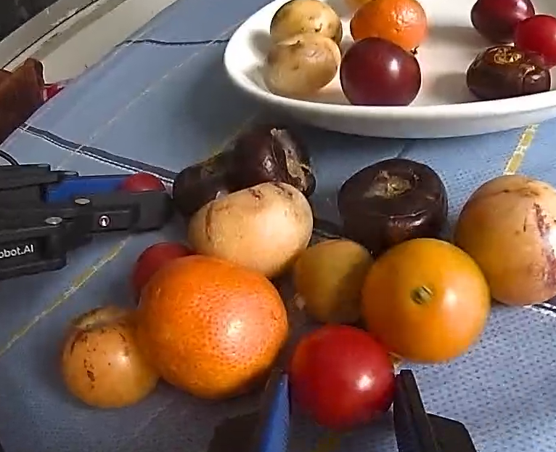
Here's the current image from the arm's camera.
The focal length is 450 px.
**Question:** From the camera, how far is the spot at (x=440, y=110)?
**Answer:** 159 millimetres.

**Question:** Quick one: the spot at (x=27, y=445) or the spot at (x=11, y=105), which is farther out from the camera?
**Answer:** The spot at (x=11, y=105).

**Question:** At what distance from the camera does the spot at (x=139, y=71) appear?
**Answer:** 427 millimetres.

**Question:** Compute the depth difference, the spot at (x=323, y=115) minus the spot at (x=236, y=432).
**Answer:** 97 millimetres.

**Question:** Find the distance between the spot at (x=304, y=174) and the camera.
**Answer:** 192 millimetres.

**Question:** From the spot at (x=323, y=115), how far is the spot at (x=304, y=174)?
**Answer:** 27 millimetres.

